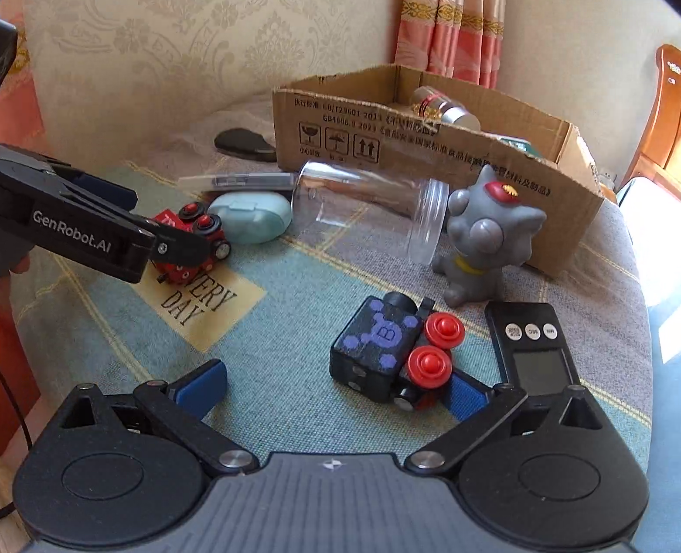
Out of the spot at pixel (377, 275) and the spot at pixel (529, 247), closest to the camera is the spot at pixel (529, 247).
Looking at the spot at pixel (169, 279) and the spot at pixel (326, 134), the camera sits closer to the spot at pixel (169, 279).
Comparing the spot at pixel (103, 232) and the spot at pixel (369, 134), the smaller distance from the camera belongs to the spot at pixel (103, 232).
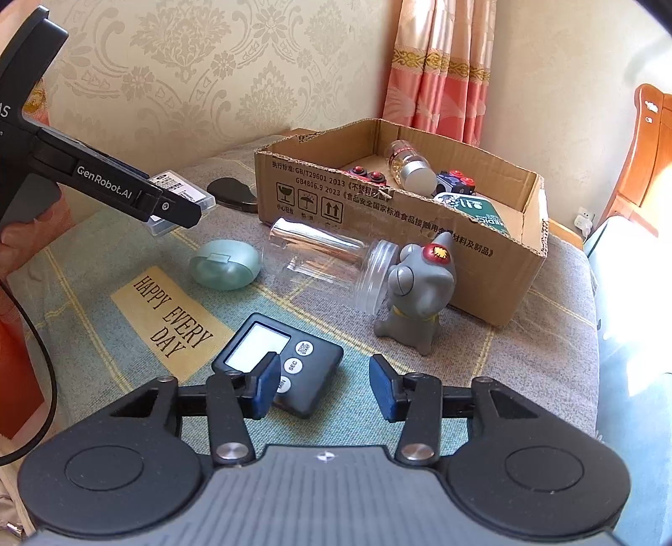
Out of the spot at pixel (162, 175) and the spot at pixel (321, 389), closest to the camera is the spot at pixel (321, 389).
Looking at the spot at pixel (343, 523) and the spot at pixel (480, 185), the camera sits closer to the spot at pixel (343, 523).
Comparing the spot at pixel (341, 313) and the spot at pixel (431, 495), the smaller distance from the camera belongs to the spot at pixel (431, 495).
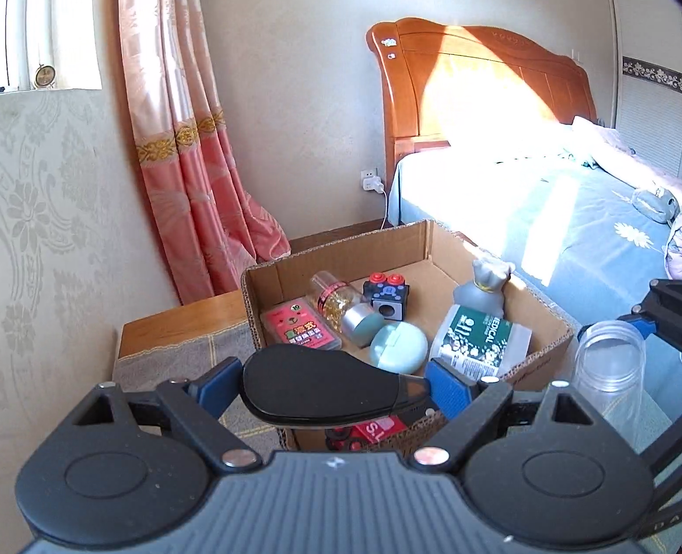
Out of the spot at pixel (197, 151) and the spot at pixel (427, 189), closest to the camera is the spot at pixel (197, 151).
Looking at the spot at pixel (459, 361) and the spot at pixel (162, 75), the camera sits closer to the spot at pixel (459, 361).
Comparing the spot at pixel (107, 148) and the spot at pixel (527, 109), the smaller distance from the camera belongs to the spot at pixel (107, 148).
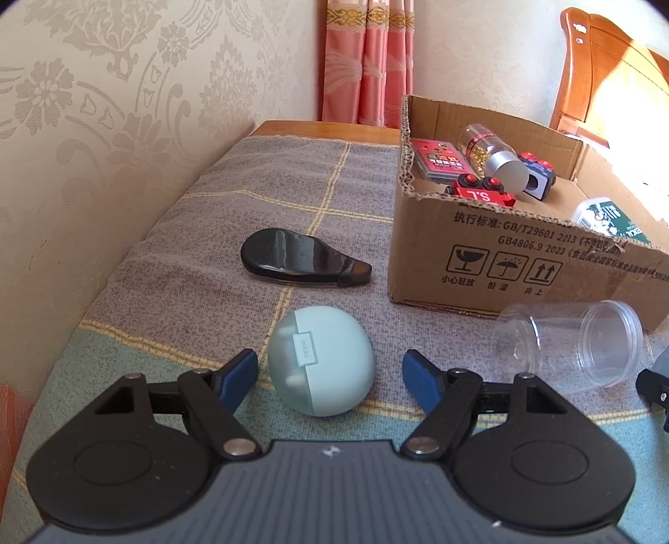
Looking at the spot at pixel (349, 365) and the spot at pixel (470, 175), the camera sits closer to the spot at pixel (349, 365).
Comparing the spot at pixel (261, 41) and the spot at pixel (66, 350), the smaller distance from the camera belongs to the spot at pixel (66, 350).
